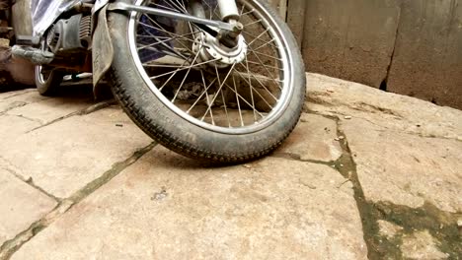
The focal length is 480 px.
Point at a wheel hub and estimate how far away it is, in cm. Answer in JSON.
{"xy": [218, 50], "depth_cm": 120.6}
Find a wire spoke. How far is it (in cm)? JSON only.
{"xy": [218, 91], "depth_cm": 121.4}
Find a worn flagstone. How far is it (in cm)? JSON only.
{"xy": [313, 140], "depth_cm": 126.0}
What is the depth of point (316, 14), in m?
1.612
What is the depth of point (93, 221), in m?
0.935
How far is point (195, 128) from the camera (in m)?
1.055
